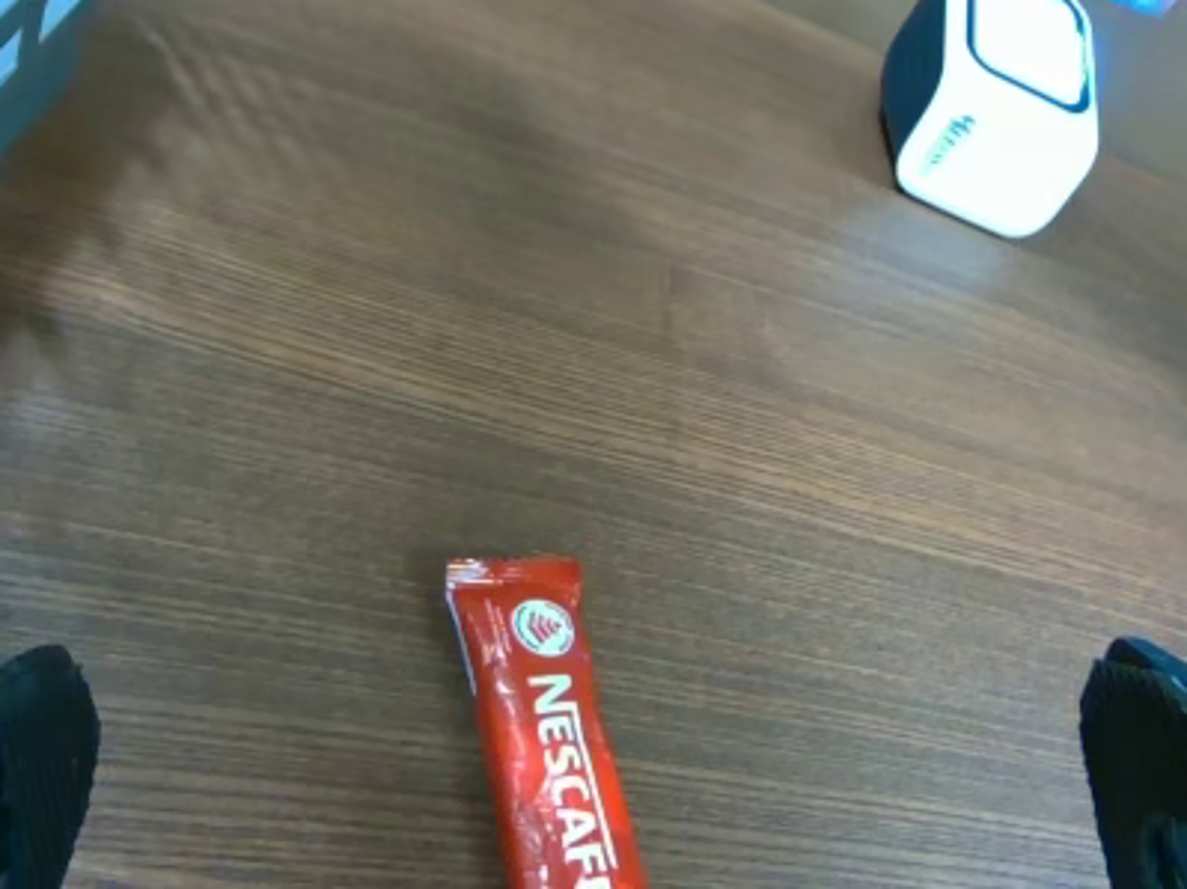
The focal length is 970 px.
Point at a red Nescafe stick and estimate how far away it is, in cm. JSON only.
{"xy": [569, 839], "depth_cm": 18.8}
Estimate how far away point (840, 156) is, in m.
0.474
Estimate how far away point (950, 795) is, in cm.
24.8
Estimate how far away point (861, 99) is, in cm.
53.1
